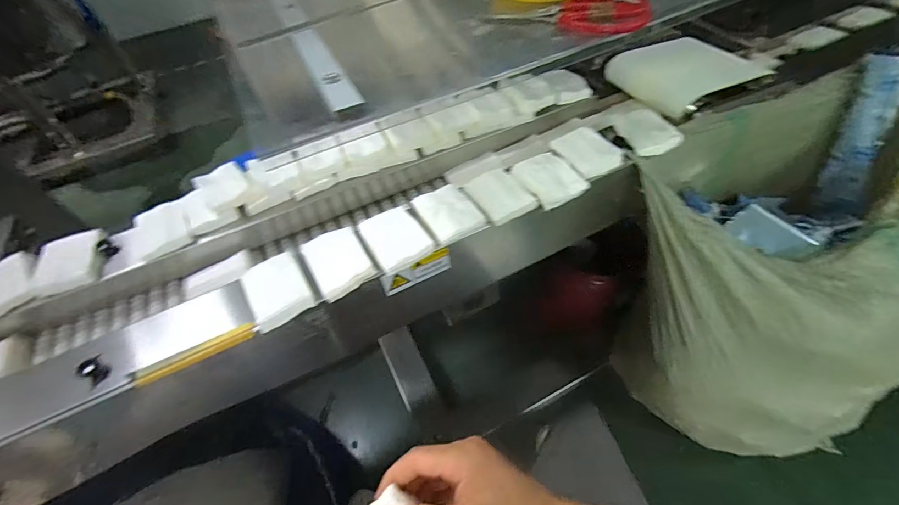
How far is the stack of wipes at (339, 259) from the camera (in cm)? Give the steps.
Edges: (322, 233), (353, 290)
Real span ≈ 8.9 cm
Apparent span = √((353 - 322)² + (290 - 233)²) = 65 px
Focal length ≈ 390 px
Distance = focal length × real span / apparent span = 390 × 8.9 / 65 = 53.4 cm
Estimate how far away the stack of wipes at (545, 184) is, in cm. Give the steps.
Edges: (530, 157), (569, 201)
Real span ≈ 9.2 cm
Apparent span = √((569 - 530)² + (201 - 157)²) = 59 px
Distance = focal length × real span / apparent span = 390 × 9.2 / 59 = 60.8 cm
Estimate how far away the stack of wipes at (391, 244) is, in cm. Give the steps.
Edges: (380, 213), (413, 264)
Real span ≈ 8.6 cm
Apparent span = √((413 - 380)² + (264 - 213)²) = 61 px
Distance = focal length × real span / apparent span = 390 × 8.6 / 61 = 55.0 cm
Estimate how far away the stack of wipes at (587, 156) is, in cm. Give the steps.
Edges: (549, 142), (624, 163)
Real span ≈ 12.6 cm
Apparent span = √((624 - 549)² + (163 - 142)²) = 78 px
Distance = focal length × real span / apparent span = 390 × 12.6 / 78 = 63.0 cm
